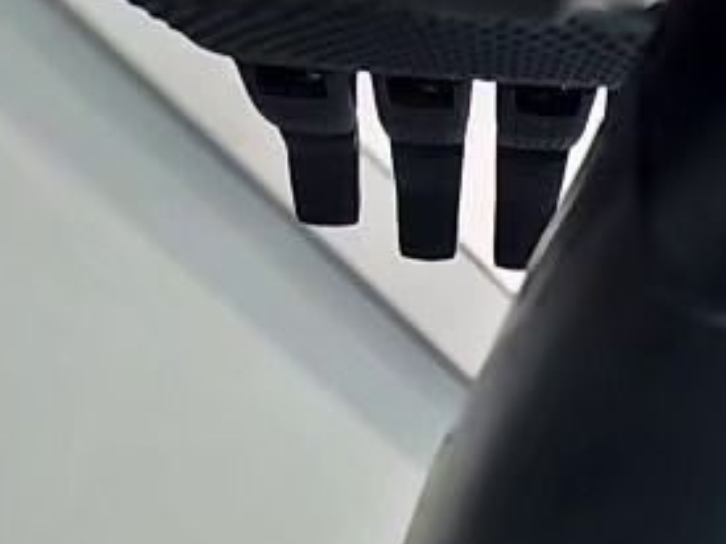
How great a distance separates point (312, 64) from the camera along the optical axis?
0.286ft

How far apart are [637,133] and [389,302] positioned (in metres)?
0.318

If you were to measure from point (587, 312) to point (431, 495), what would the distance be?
0.089 ft

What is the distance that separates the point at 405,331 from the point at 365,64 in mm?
296

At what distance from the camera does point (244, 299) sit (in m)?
0.399

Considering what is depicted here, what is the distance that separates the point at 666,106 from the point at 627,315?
1.5 cm

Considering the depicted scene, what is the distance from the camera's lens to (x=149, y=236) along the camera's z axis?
39.6 cm

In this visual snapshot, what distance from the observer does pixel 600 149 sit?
5.8 cm

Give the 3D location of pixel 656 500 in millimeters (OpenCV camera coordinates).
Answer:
(22, 18, 58)

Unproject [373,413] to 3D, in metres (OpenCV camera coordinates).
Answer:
(0.006, 0.072, 0.411)

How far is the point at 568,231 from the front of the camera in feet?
0.194

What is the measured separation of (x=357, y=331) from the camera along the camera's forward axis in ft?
1.259

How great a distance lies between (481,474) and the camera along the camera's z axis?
65 millimetres

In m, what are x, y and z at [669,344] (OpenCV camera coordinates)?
(0.021, 0.005, 0.053)

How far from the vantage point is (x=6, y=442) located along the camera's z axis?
16.65 inches

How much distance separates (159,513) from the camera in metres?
0.428
